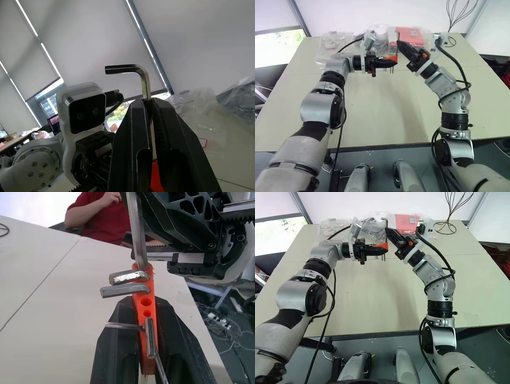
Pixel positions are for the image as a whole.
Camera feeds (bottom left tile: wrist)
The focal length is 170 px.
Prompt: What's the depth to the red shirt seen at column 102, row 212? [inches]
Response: About 35.0 in

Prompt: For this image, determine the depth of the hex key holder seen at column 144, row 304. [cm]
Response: About 7.3 cm

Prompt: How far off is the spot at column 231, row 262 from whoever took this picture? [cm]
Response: About 11.2 cm

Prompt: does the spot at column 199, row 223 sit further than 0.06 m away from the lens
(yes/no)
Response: Yes

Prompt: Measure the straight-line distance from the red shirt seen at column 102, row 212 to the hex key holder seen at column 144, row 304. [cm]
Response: About 91.8 cm

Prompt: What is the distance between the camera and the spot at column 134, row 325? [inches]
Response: About 2.6 in

